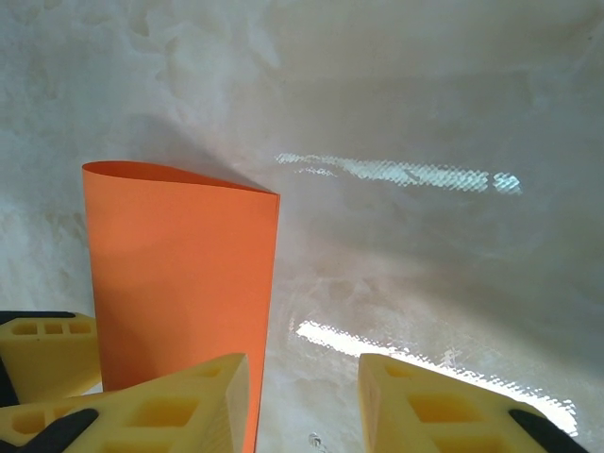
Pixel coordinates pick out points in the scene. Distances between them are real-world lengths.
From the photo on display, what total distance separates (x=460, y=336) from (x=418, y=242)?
3.0 cm

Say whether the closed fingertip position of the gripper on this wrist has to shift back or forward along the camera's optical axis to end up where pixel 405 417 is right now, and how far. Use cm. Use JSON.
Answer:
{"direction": "back", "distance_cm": 3.2}

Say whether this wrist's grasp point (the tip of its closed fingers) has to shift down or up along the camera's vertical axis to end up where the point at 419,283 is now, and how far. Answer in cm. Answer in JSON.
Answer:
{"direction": "up", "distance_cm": 1.9}

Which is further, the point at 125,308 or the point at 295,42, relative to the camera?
the point at 125,308

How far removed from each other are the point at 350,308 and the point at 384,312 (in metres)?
0.012

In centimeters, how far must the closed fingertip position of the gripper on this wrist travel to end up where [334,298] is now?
3.9

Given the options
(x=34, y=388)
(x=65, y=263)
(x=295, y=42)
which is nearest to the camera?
(x=295, y=42)

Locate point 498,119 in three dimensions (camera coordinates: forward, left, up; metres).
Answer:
(0.093, -0.050, 0.028)

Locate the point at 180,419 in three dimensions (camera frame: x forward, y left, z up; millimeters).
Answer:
(71, 24, -37)

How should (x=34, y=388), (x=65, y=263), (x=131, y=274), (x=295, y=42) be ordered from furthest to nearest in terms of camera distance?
(x=65, y=263), (x=34, y=388), (x=131, y=274), (x=295, y=42)

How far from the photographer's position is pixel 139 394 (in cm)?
7.0

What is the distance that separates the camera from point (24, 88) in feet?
0.717

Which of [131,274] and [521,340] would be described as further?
[131,274]

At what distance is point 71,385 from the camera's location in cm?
17.7

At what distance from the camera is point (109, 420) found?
6.1cm

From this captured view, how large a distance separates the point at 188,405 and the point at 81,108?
0.180 meters

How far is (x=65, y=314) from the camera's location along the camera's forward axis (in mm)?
197

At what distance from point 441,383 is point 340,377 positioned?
0.219 feet

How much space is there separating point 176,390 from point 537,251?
0.298ft

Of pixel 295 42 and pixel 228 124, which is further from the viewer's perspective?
pixel 228 124

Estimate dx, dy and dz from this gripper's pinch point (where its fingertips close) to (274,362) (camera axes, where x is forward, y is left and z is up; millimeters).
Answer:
(57, 12, -18)

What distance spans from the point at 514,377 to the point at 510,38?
89mm

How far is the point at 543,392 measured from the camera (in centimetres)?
9.9

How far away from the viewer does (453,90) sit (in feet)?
0.318

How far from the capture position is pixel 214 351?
148mm

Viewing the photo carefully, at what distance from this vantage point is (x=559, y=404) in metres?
0.097

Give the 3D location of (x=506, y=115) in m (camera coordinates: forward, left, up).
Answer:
(0.092, -0.051, 0.029)
